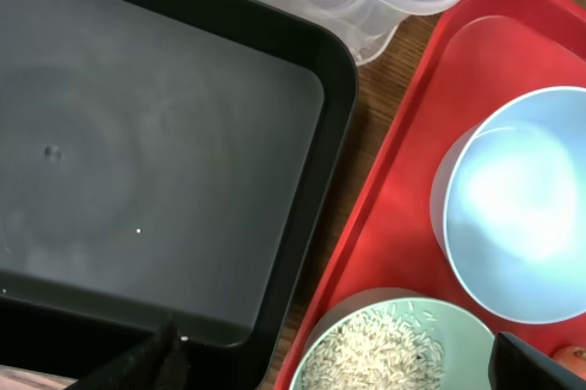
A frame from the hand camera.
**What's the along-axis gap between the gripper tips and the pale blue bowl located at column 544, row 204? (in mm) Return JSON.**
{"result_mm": 150}

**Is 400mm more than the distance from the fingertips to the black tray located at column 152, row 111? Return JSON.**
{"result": true}

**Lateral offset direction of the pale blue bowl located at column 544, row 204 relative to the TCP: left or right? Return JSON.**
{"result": "right"}

